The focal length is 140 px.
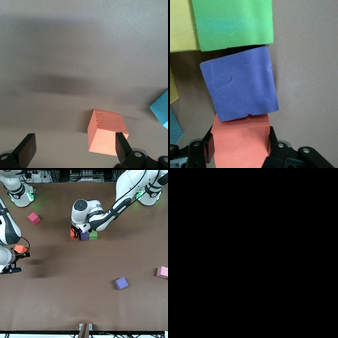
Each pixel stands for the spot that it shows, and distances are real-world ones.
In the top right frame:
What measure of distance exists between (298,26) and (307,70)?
53mm

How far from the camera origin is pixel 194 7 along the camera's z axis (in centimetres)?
10.2

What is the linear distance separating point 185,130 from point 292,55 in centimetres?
18.8

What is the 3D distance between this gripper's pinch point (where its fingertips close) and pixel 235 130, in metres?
0.04

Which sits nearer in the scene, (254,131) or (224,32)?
(224,32)

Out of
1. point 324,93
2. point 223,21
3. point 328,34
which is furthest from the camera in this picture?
point 324,93

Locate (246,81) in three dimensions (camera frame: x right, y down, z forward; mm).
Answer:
(-7, -2, 117)

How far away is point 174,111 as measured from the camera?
193 mm

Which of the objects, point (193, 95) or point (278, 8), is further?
point (193, 95)

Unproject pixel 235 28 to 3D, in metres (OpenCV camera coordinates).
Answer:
(-0.014, -0.043, 0.104)

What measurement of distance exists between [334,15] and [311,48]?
0.134 ft

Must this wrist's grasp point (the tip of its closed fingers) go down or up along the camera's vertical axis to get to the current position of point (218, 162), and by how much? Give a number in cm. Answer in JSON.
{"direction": "down", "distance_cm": 1.9}

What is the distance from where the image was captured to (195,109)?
19.1 cm

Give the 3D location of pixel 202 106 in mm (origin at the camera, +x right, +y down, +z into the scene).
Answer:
(-73, 32, 189)

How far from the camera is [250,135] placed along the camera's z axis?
0.13 m

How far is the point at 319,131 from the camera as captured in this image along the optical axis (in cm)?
19.3

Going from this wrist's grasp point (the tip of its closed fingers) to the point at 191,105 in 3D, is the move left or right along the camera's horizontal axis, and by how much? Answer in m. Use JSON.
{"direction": "left", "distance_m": 0.075}

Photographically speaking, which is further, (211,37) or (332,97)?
(332,97)

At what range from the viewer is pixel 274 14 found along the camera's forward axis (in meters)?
0.15

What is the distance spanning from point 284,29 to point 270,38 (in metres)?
0.06

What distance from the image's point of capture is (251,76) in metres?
0.12

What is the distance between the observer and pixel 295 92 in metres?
0.18

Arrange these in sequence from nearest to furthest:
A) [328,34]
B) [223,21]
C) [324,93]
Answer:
[223,21]
[328,34]
[324,93]

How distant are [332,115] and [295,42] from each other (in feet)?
0.36

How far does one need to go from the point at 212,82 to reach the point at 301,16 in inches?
4.74

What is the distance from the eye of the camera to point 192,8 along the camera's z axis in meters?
0.10

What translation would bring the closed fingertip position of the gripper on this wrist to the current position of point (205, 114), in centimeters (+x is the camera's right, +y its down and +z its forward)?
(-5.5, -2.1, 2.9)
